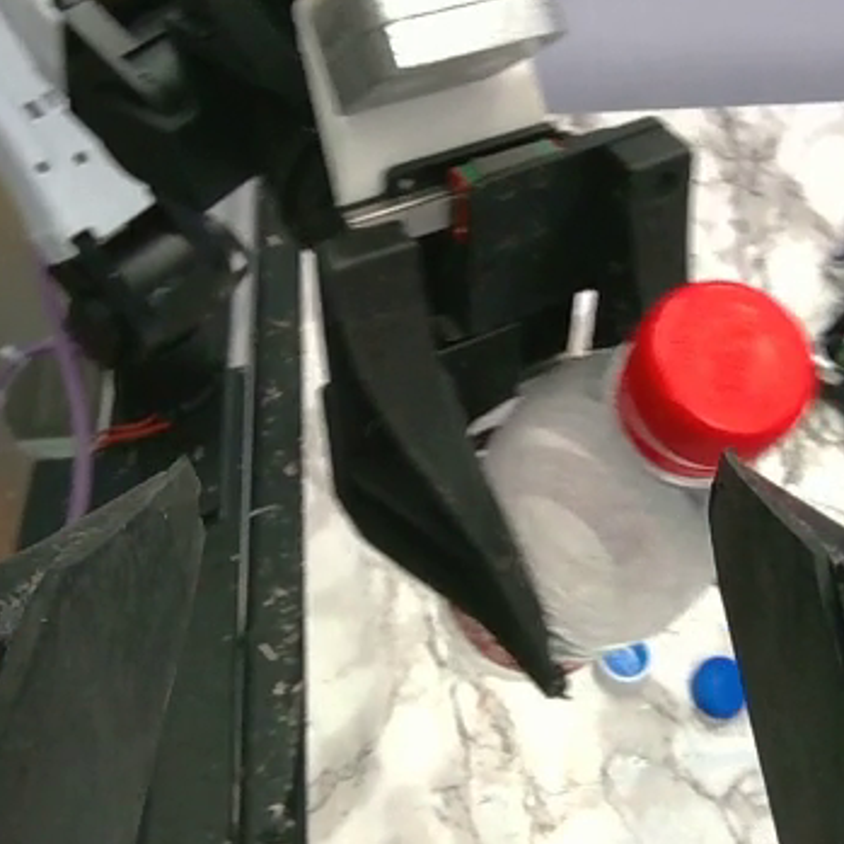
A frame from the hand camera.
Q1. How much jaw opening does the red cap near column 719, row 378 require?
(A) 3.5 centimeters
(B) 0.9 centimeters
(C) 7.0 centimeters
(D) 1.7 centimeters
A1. (A)

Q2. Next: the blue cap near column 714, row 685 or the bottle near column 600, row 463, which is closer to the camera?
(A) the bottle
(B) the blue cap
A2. (A)

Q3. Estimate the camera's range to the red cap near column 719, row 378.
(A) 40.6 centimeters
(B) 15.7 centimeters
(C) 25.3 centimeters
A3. (B)

